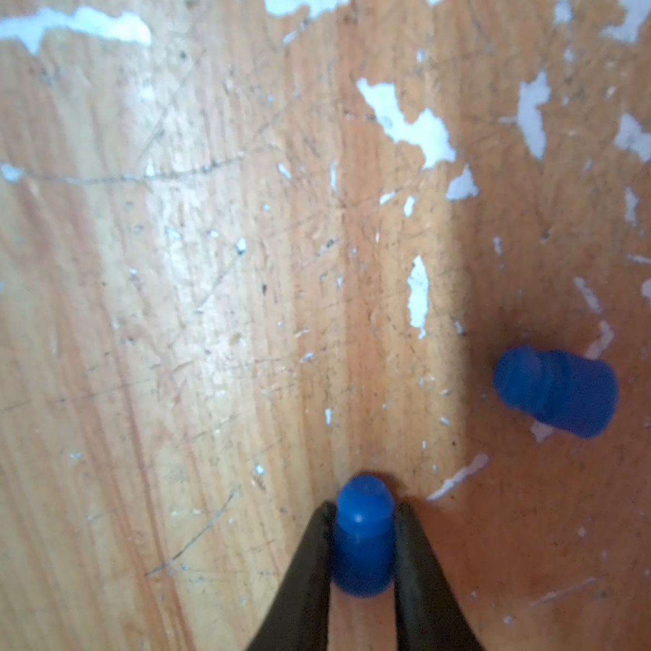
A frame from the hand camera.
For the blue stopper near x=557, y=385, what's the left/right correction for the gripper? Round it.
4 centimeters to the right

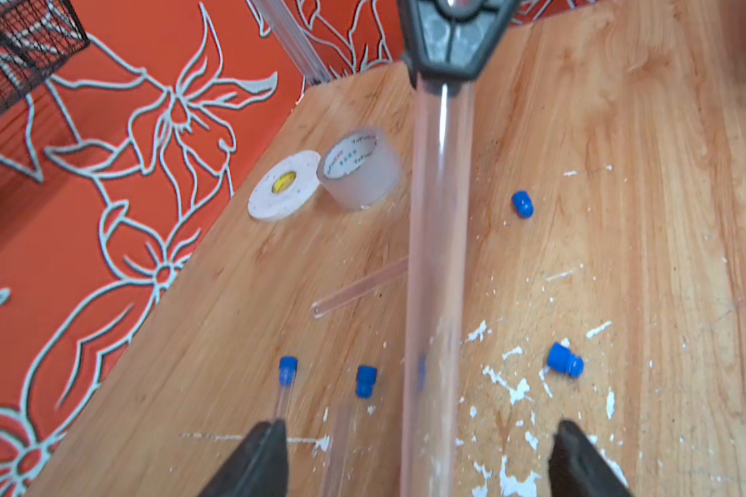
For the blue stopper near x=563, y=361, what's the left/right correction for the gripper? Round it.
9 centimeters to the right

